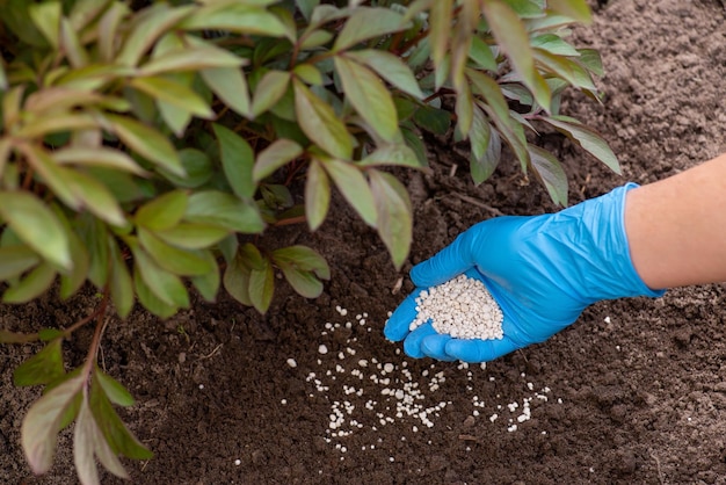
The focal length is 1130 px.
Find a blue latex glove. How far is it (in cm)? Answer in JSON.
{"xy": [528, 276], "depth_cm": 83.3}
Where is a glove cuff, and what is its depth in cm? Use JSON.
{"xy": [621, 248], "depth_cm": 80.4}
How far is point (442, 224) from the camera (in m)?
0.89
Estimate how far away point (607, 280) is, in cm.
81.3
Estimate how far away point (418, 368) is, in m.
0.87
